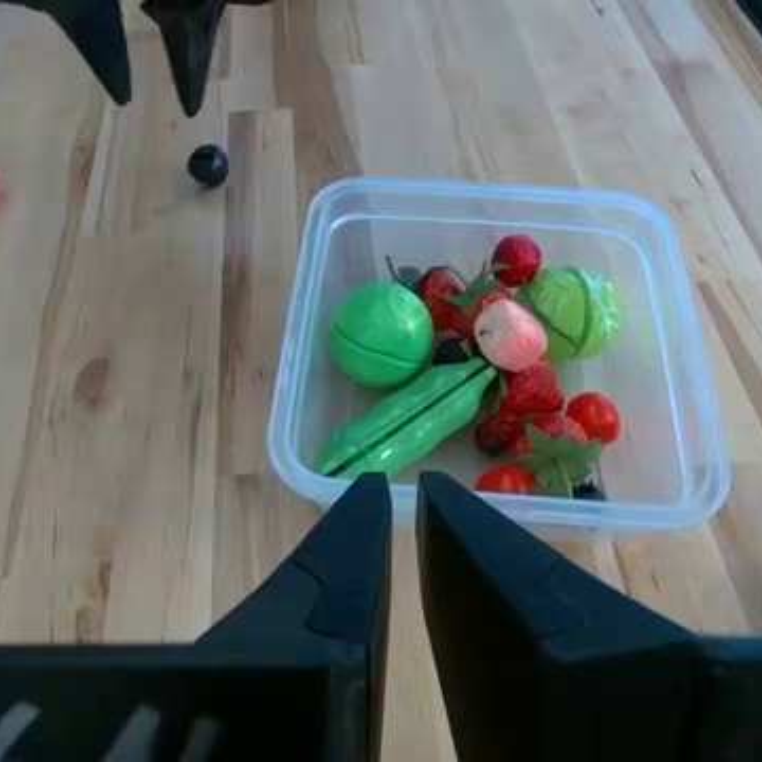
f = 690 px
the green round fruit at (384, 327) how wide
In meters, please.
0.054
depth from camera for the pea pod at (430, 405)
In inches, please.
13.3
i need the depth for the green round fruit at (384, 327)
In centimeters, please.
35.9
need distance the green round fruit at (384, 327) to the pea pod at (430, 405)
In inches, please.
2.0
